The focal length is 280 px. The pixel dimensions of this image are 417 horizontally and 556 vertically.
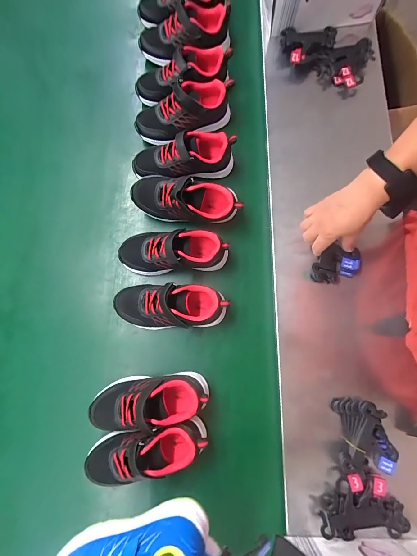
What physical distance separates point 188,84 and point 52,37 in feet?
2.10

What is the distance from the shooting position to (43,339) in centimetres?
54.7

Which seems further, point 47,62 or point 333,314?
point 47,62

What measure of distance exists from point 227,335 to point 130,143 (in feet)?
1.51

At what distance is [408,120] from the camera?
2.736ft

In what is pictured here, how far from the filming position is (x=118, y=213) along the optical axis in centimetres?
57.4

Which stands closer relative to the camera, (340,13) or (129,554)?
(129,554)

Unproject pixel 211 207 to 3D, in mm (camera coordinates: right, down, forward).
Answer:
(6, -136, 534)

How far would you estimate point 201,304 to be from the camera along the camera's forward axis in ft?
1.66

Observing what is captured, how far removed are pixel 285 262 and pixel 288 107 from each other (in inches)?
14.66

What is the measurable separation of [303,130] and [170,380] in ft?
2.01

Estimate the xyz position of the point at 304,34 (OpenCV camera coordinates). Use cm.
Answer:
(21.7, -55.2, 62.7)

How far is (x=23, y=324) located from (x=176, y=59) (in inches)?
23.60

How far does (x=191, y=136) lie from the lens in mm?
512

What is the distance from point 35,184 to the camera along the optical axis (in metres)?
0.63

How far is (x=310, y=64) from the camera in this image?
610 millimetres

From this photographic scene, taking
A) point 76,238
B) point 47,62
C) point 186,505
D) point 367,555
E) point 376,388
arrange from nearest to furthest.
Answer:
point 186,505
point 367,555
point 376,388
point 76,238
point 47,62

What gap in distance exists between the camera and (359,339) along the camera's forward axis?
1.666 feet

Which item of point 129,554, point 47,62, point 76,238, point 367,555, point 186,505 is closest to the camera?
point 129,554

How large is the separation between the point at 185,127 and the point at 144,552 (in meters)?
0.66

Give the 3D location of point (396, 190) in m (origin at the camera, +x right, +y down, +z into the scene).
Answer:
(0.256, -0.119, 0.376)

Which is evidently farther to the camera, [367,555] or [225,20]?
[225,20]

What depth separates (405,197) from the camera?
39.0 centimetres
